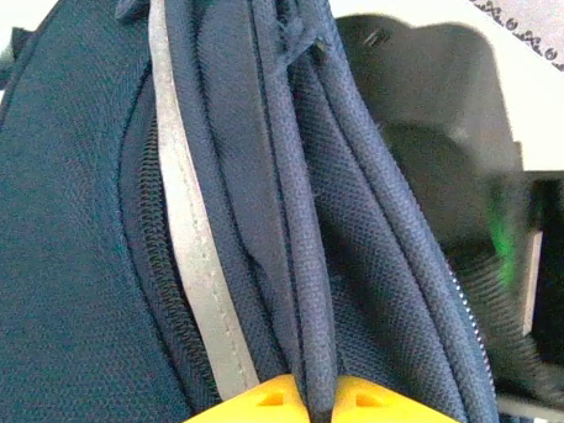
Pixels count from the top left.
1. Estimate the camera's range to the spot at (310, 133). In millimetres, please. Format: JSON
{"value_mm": 95}
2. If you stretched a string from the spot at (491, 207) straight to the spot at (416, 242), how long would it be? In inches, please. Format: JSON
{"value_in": 1.4}
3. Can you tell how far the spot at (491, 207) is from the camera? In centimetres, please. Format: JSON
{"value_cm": 11.0}
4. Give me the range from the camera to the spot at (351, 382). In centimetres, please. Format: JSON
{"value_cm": 8.5}
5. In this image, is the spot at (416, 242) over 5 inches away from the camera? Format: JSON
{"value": false}
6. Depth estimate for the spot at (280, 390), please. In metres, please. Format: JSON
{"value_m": 0.082}
